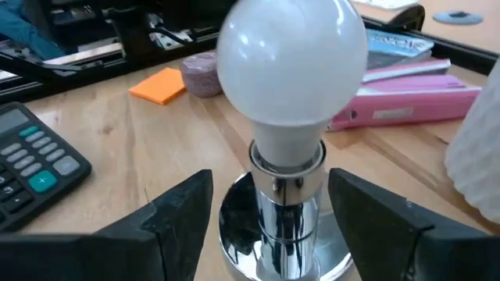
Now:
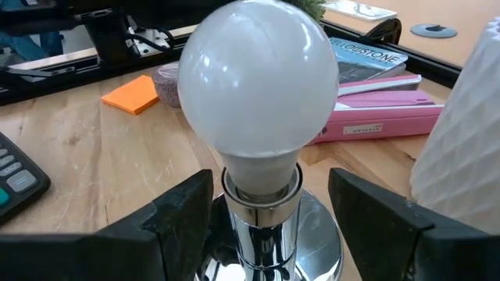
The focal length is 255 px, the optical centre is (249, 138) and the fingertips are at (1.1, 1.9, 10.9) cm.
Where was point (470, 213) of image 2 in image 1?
out of view
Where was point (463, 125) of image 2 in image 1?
out of view
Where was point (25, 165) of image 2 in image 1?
[67, 151]
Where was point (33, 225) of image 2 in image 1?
[80, 205]
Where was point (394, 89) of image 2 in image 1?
[422, 74]
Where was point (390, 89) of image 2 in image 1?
[417, 74]
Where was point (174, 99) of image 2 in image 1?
[201, 89]
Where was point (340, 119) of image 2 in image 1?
[369, 103]
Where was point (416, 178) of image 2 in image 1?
[451, 160]
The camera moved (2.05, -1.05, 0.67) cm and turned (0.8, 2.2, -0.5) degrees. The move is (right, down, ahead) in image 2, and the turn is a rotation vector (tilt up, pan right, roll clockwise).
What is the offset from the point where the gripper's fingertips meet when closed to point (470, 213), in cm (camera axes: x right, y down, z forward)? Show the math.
Match in image 1: out of view, so can't triangulate
Depth by eye ≈ 14.2 cm
Right of the camera = (x − centre x) × depth ÷ focal length = (470 − 249) × 14.2 ÷ 255 = 12.3 cm
Down from the camera = (y − centre y) × depth ÷ focal length = (213 − 138) × 14.2 ÷ 255 = 4.2 cm
Offset = (right, down, depth) − fingertips = (12.3, 4.2, 14.2) − (1.1, 1.9, 10.9) = (11.2, 2.3, 3.3) cm
Would closing now pinch that exact spot? no
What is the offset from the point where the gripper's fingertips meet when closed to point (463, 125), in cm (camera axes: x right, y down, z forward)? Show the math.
Match in image 1: out of view, so can't triangulate
Depth by eye ≈ 13.7 cm
Right of the camera = (x − centre x) × depth ÷ focal length = (463 − 249) × 13.7 ÷ 255 = 11.5 cm
Down from the camera = (y − centre y) × depth ÷ focal length = (125 − 138) × 13.7 ÷ 255 = -0.7 cm
Offset = (right, down, depth) − fingertips = (11.5, -0.7, 13.7) − (1.1, 1.9, 10.9) = (10.4, -2.6, 2.8) cm
Would closing now pinch that exact spot? no
